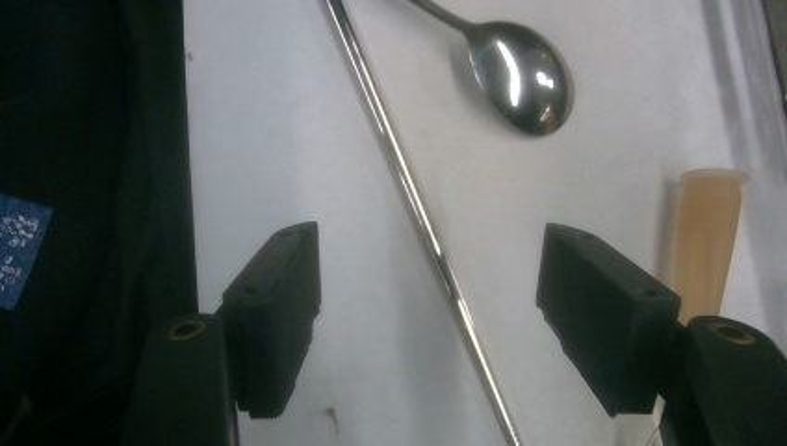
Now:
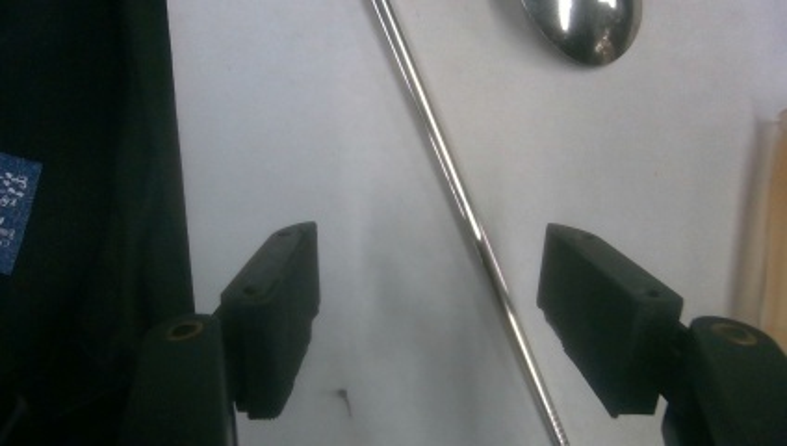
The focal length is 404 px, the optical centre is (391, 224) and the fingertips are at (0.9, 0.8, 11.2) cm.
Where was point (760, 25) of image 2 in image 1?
[662, 108]
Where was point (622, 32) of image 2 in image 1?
[561, 107]
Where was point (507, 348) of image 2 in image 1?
[471, 366]
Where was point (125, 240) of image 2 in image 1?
[122, 275]
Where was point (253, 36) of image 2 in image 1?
[259, 104]
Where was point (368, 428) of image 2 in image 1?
[353, 442]
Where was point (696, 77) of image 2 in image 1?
[618, 145]
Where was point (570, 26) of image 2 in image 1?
[519, 103]
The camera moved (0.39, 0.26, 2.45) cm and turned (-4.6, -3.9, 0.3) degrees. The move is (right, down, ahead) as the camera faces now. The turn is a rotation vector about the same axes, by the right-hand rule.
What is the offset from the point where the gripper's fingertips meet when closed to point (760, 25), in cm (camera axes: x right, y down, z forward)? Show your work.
Same point in image 1: (662, 108)
Lens distortion: small
Without the rotation = (662, 108) rotated by (4.6, 3.9, -0.3) degrees = (712, 63)
Disparity in x = 712 - 760 = -48 px
Pixels from centre = 712 - 391 = 321 px
Depth = (focal length * move right - pixels from centre * move ahead) / disparity = (404 * 0.39 - 321 * 2.45) / (-48) = (157.56 - 786.45) / (-48) = -628.89 / (-48) = 13.1 cm
Right of the camera = (x - centre x) * depth / focal length = (760 - 391) * 13.1 / 404 = 12.0 cm
Down from the camera = (y - centre y) * depth / focal length = (25 - 224) * 13.1 / 404 = -6.5 cm
From the fingertips = (right, down, depth) - fingertips = (12.0, -6.5, 13.1) - (0.9, 0.8, 11.2) = (11.1, -7.3, 1.9) cm
If I closed now, would that point be between the fingertips? no
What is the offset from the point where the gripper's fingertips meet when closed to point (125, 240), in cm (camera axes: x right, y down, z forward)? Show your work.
Same point in image 1: (122, 275)
Lens distortion: small
Without the rotation = (122, 275) rotated by (4.6, 3.9, -0.3) degrees = (162, 242)
Disparity in x = 162 - 125 = 37 px
Pixels from centre = 162 - 391 = -229 px
Depth = (focal length * move right - pixels from centre * move ahead) / disparity = (404 * 0.39 - (-229) * 2.45) / 37 = (157.56 - (-561.05)) / 37 = 718.61 / 37 = 19.4 cm
Right of the camera = (x - centre x) * depth / focal length = (125 - 391) * 19.4 / 404 = -12.8 cm
Down from the camera = (y - centre y) * depth / focal length = (240 - 224) * 19.4 / 404 = 0.8 cm
From the fingertips = (right, down, depth) - fingertips = (-12.8, 0.8, 19.4) - (0.9, 0.8, 11.2) = (-13.7, 0.0, 8.2) cm
If I closed now, would that point be between the fingertips? no
